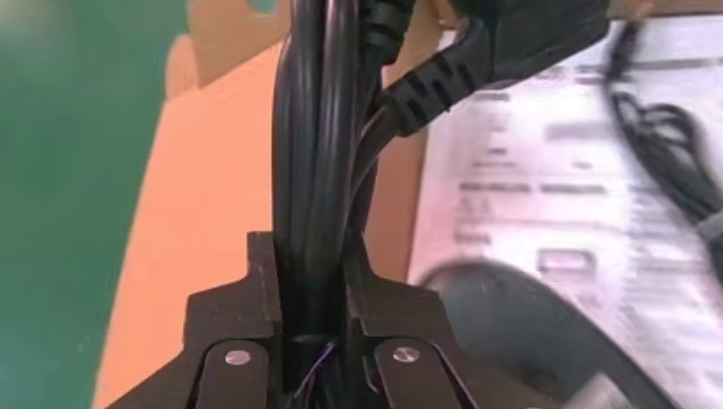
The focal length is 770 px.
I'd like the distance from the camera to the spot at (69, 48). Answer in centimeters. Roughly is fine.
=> Maybe 153 centimeters.
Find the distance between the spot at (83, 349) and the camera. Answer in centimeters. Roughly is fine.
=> I'd estimate 127 centimeters.
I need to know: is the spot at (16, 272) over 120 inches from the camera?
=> No
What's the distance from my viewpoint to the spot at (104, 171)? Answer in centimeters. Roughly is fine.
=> Roughly 139 centimeters.
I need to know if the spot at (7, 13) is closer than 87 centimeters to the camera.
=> No
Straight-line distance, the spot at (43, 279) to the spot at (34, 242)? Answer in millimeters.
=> approx 79 millimeters
